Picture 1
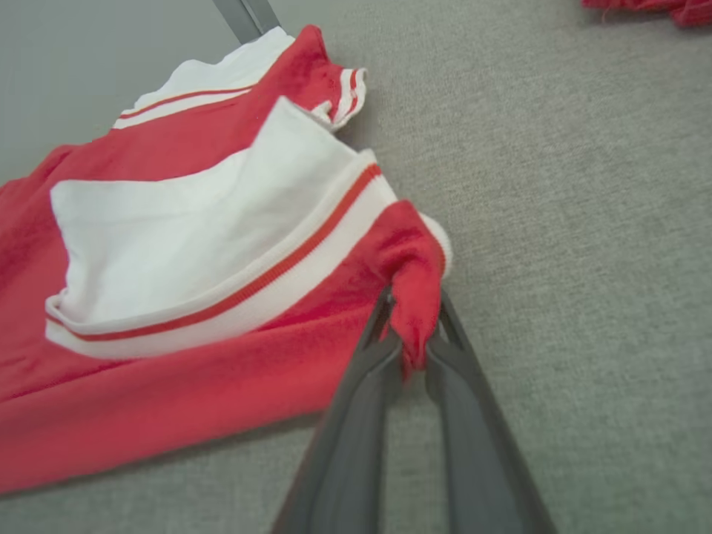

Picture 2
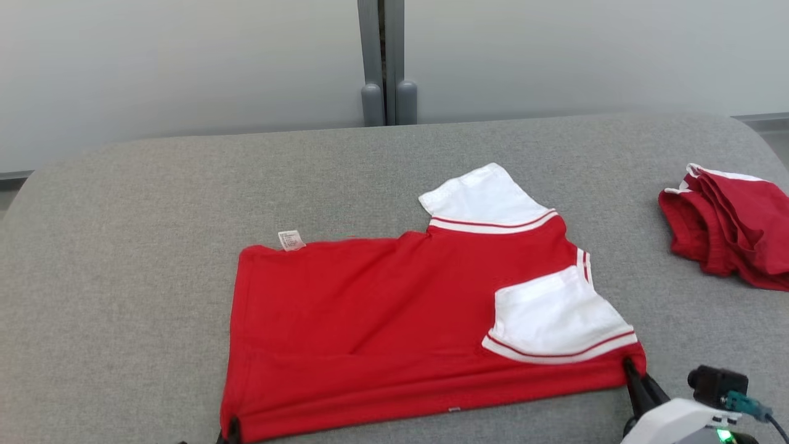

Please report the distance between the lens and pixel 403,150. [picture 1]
16 cm
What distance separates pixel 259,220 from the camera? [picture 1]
13 cm
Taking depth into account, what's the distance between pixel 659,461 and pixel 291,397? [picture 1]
9 cm
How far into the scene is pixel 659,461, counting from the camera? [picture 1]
7 cm
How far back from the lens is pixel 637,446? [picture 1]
8 cm
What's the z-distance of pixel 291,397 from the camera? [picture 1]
11 cm
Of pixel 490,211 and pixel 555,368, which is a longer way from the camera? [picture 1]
Pixel 490,211
